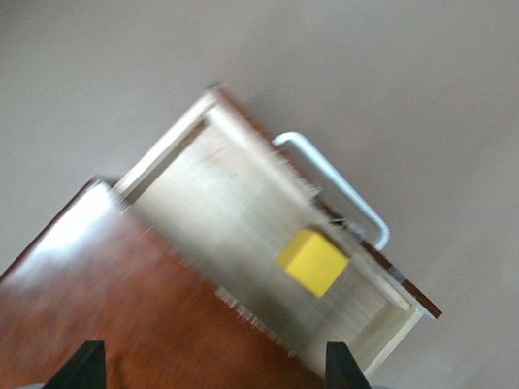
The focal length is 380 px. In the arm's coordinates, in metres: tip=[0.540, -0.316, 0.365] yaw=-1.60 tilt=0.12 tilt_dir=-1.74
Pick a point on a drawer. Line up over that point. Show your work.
Drawer: at (213, 185)
Going straight down, the gripper lands at: (204, 242)
Offset right in the picture ≈ 0.012 m
Offset up in the picture ≈ 0.061 m
Picture right, in the arm's axes = (cos(yaw), sin(yaw)) = (cos(-1.60), sin(-1.60)) = (-0.029, -1.000)
Picture up, in the arm's axes = (-sin(yaw), cos(yaw)) = (1.000, -0.029)
Move = offset right * picture right + offset up * picture up = 0.012 * (-0.029, -1.000) + 0.061 * (1.000, -0.029) = (0.061, -0.014) m
New position = tip + move = (0.540, -0.316) + (0.061, -0.014) = (0.601, -0.330) m
Length of the move = sqrt(0.061^2 + (-0.014)^2) = 0.063 m
Lined up already (within 0.02 m)? 0.063 >= 0.02, so no
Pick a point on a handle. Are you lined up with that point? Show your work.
Handle: at (296, 139)
Going straight down, the gripper lands at: (204, 242)
Offset right in the picture ≈ 0.100 m
Offset up in the picture ≈ 0.109 m
Picture right, in the arm's axes = (cos(yaw), sin(yaw)) = (cos(-1.60), sin(-1.60)) = (-0.029, -1.000)
Picture up, in the arm's axes = (-sin(yaw), cos(yaw)) = (1.000, -0.029)
Move = offset right * picture right + offset up * picture up = 0.100 * (-0.029, -1.000) + 0.109 * (1.000, -0.029) = (0.106, -0.103) m
New position = tip + move = (0.540, -0.316) + (0.106, -0.103) = (0.646, -0.419) m
Length of the move = sqrt(0.106^2 + (-0.103)^2) = 0.148 m
Lined up (within 0.02 m)? 0.148 >= 0.02, so no
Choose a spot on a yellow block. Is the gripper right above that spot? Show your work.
Yellow block: at (310, 258)
Going straight down, the gripper lands at: (204, 242)
Offset right in the picture ≈ 0.106 m
Offset up in the picture ≈ -0.013 m
Picture right, in the arm's axes = (cos(yaw), sin(yaw)) = (cos(-1.60), sin(-1.60)) = (-0.029, -1.000)
Picture up, in the arm's axes = (-sin(yaw), cos(yaw)) = (1.000, -0.029)
Move = offset right * picture right + offset up * picture up = 0.106 * (-0.029, -1.000) + (-0.013) * (1.000, -0.029) = (-0.016, -0.106) m
New position = tip + move = (0.540, -0.316) + (-0.016, -0.106) = (0.524, -0.422) m
Length of the move = sqrt((-0.016)^2 + (-0.106)^2) = 0.107 m
Lined up (within 0.02 m)? 0.107 >= 0.02, so no
